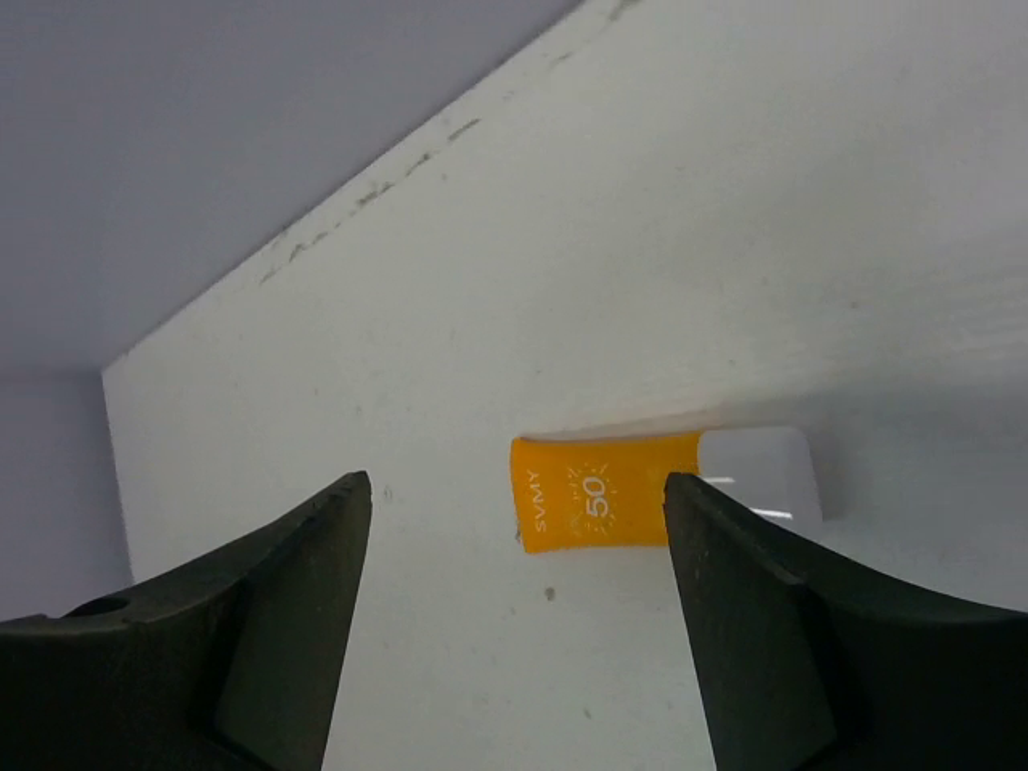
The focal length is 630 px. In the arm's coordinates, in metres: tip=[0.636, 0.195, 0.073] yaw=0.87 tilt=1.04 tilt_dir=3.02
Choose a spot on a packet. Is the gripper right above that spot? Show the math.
Packet: at (603, 492)
Where the gripper would land: (656, 459)
Gap right in the picture ≈ -0.020 m
Gap up in the picture ≈ -0.013 m
Picture right, in the arm's axes = (cos(yaw), sin(yaw)) = (cos(0.87), sin(0.87)) = (0.645, 0.764)
Picture up, in the arm's axes = (-sin(yaw), cos(yaw)) = (-0.764, 0.645)
Move = gap right × picture right + gap up × picture up = -0.020 × (0.645, 0.764) + (-0.013) × (-0.764, 0.645) = (-0.003, -0.024) m
New position = tip + move = (0.636, 0.195) + (-0.003, -0.024) = (0.633, 0.171) m
Distance to move = √((-0.003)² + (-0.024)²) = 0.024 m
Lined up (within 0.02 m)? 0.024 ≥ 0.02, so no
